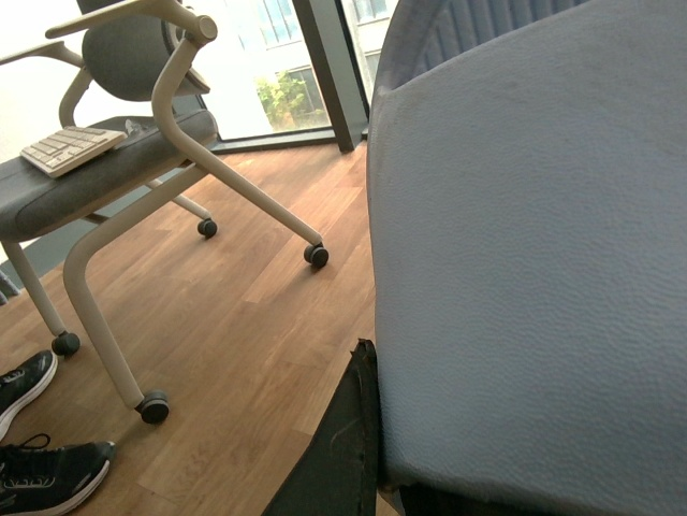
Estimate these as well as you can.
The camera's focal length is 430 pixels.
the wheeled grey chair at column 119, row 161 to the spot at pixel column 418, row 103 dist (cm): 73.5
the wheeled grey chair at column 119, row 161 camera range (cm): 69.6
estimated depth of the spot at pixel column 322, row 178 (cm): 143.3
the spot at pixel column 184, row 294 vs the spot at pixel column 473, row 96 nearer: spot at pixel column 473, row 96
